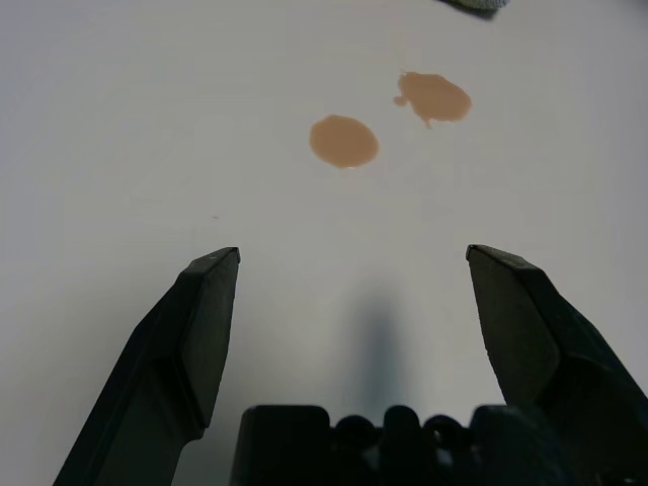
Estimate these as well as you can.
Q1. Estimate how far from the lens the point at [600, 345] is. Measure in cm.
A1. 7.4 centimetres

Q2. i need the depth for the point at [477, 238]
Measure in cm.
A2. 19.5 centimetres

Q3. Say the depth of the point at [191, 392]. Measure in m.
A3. 0.082 metres

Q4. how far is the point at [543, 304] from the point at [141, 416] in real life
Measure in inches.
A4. 3.2 inches

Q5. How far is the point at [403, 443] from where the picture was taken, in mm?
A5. 55 millimetres

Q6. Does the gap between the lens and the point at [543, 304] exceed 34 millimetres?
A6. Yes

